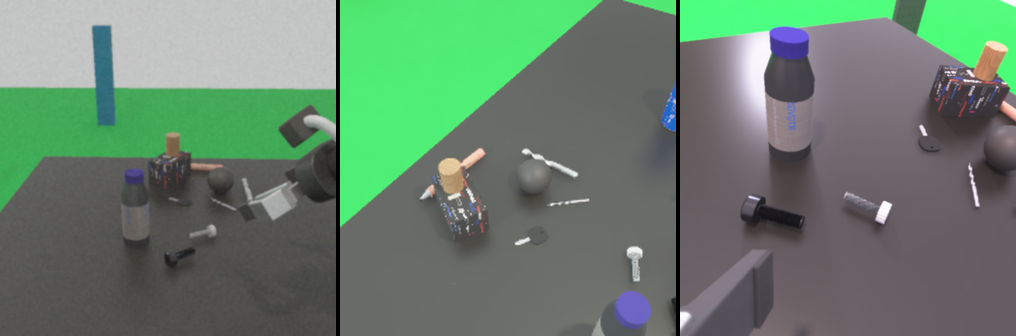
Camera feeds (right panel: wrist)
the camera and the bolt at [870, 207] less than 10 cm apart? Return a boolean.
false
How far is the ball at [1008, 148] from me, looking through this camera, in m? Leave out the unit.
0.314
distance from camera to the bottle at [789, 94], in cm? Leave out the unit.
25.9
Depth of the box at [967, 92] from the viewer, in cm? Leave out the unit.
38.7
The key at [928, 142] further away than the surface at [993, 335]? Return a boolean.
true
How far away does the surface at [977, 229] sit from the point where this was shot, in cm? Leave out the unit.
28.5
